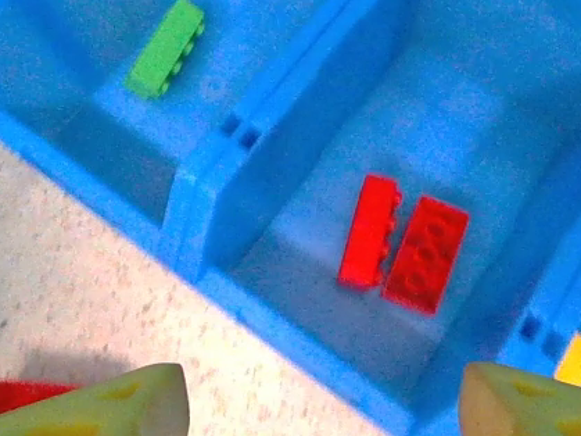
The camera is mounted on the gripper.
**Question:** distance from fingertips to the blue tray at pixel [286, 93], in cm?
**Answer:** Roughly 17.5 cm.

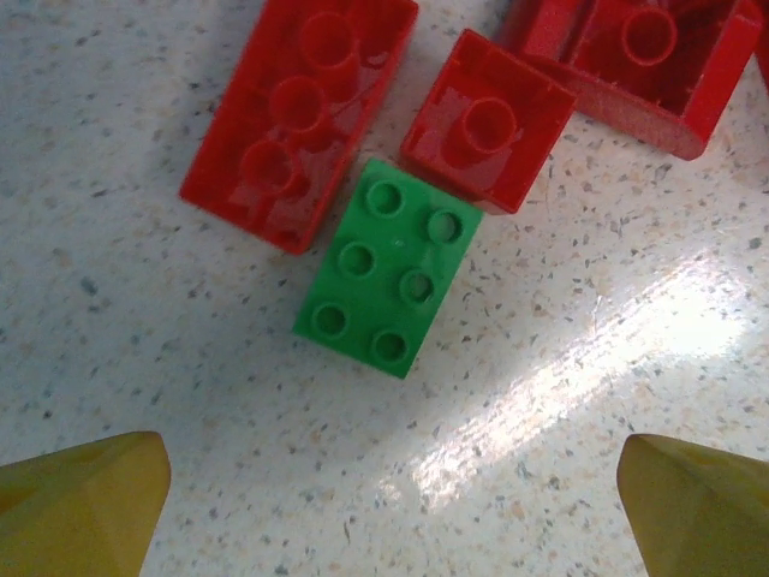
**Question:** distance from fingertips to the long red brick at pixel [302, 114], in cm?
**Answer:** Roughly 8.0 cm.

